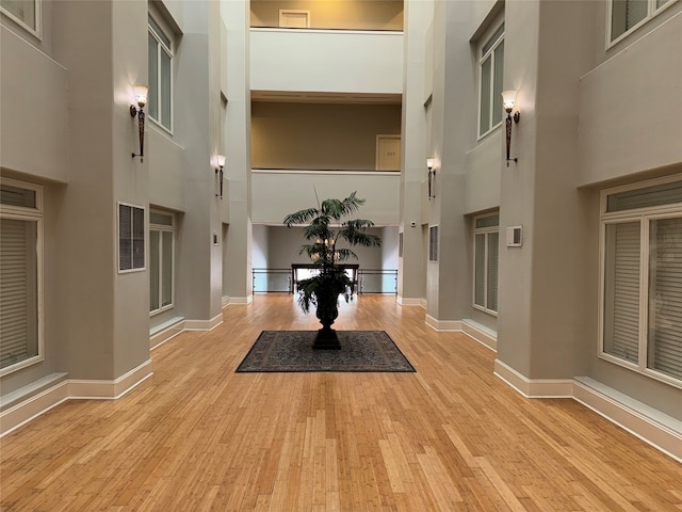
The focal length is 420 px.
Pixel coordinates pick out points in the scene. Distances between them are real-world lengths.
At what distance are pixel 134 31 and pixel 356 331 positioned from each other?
594 centimetres

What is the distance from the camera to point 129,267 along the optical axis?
4.72 meters

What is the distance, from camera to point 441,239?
8.32 metres

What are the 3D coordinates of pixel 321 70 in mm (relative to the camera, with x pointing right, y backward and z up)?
(-599, -12781, 5620)

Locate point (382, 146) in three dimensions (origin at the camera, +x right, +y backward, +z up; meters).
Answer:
(1.45, -14.87, 3.86)

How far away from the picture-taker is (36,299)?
420 cm

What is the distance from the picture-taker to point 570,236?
4.55 metres

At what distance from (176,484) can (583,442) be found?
3232mm

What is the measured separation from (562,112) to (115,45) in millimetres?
4807

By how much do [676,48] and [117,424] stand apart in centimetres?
562

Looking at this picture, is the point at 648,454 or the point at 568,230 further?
the point at 568,230

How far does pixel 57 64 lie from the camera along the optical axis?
4.18 meters

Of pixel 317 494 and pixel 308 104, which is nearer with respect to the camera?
pixel 317 494

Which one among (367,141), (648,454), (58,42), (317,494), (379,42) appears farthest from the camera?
(367,141)

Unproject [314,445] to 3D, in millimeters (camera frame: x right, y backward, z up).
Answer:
(-214, -3451, -1552)

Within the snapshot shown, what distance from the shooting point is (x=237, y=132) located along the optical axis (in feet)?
37.1

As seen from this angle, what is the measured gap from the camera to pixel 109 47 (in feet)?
14.3

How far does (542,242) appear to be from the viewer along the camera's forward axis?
4.55 meters

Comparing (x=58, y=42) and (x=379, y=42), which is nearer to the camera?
(x=58, y=42)

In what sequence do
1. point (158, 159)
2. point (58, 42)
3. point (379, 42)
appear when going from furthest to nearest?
point (379, 42)
point (158, 159)
point (58, 42)

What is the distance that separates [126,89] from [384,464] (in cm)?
461

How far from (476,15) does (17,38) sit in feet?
23.9

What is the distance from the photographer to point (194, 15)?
8039 millimetres
